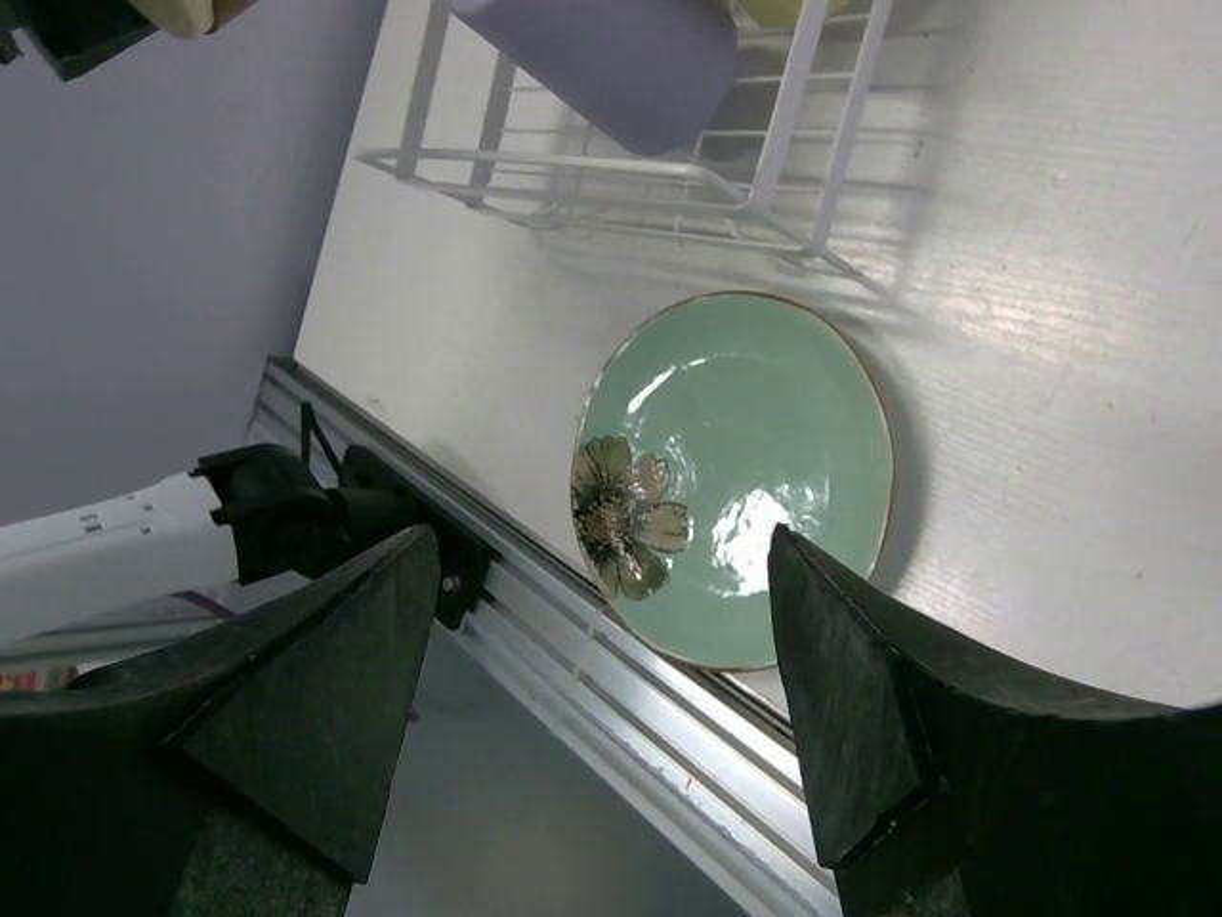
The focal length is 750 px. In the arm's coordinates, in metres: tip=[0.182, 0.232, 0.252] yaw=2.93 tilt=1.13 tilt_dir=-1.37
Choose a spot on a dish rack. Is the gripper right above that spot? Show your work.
Dish rack: pixel (757, 186)
Spot straight below the gripper: (972, 541)
Offset right in the image ≈ -0.041 m
Offset up in the image ≈ 0.138 m
Image right, in the arm's axes = (cos(yaw), sin(yaw)) = (cos(2.93), sin(2.93)) = (-0.978, 0.210)
Image up, in the arm's axes = (-sin(yaw), cos(yaw)) = (-0.210, -0.978)
Move = offset right × image right + offset up × image up = -0.041 × (-0.978, 0.210) + 0.138 × (-0.210, -0.978) = (0.011, -0.144) m
Goal = tip + move = (0.182, 0.232) + (0.011, -0.144) = (0.193, 0.088) m
Length of the move = √(0.011² + (-0.144)²) = 0.144 m
Lined up (within 0.02 m)? 0.144 ≥ 0.02, so no
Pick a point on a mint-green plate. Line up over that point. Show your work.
Mint-green plate: pixel (736, 421)
Spot straight below the gripper: (972, 541)
Offset right in the image ≈ -0.116 m
Offset up in the image ≈ 0.064 m
Image right, in the arm's axes = (cos(yaw), sin(yaw)) = (cos(2.93), sin(2.93)) = (-0.978, 0.210)
Image up, in the arm's axes = (-sin(yaw), cos(yaw)) = (-0.210, -0.978)
Move = offset right × image right + offset up × image up = -0.116 × (-0.978, 0.210) + 0.064 × (-0.210, -0.978) = (0.100, -0.087) m
Goal = tip + move = (0.182, 0.232) + (0.100, -0.087) = (0.282, 0.145) m
Length of the move = √(0.100² + (-0.087)²) = 0.133 m
Lined up before the move (within 0.02 m)? 0.133 ≥ 0.02, so no
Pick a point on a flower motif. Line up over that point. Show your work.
Flower motif: pixel (625, 524)
Spot straight below the gripper: (972, 541)
Offset right in the image ≈ -0.191 m
Offset up in the image ≈ 0.009 m
Image right, in the arm's axes = (cos(yaw), sin(yaw)) = (cos(2.93), sin(2.93)) = (-0.978, 0.210)
Image up, in the arm's axes = (-sin(yaw), cos(yaw)) = (-0.210, -0.978)
Move = offset right × image right + offset up × image up = -0.191 × (-0.978, 0.210) + 0.009 × (-0.210, -0.978) = (0.185, -0.049) m
Goal = tip + move = (0.182, 0.232) + (0.185, -0.049) = (0.367, 0.183) m
Length of the move = √(0.185² + (-0.049)²) = 0.191 m
Lined up before the move (within 0.02 m)? 0.191 ≥ 0.02, so no
